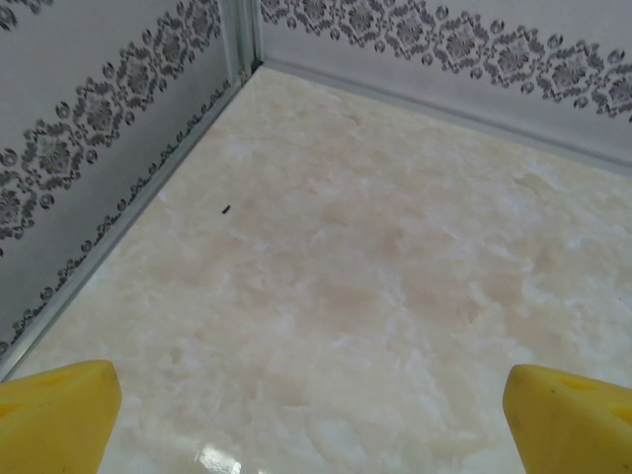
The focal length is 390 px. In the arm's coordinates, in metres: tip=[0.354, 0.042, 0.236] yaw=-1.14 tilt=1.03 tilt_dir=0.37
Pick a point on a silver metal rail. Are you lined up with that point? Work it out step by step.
Silver metal rail: pixel (149, 202)
Spot straight below the gripper: (281, 454)
Offset right in the picture ≈ -0.145 m
Offset up in the picture ≈ 0.227 m
Picture right, in the arm's axes = (cos(yaw), sin(yaw)) = (cos(-1.14), sin(-1.14)) = (0.418, -0.909)
Picture up, in the arm's axes = (-sin(yaw), cos(yaw)) = (0.909, 0.418)
Move = offset right · picture right + offset up · picture up = -0.145 · (0.418, -0.909) + 0.227 · (0.909, 0.418) = (0.146, 0.227) m
Target = tip + move = (0.354, 0.042) + (0.146, 0.227) = (0.500, 0.269) m
Distance to move = √(0.146² + 0.227²) = 0.270 m
Lined up (within 0.02 m)? 0.270 ≥ 0.02, so no
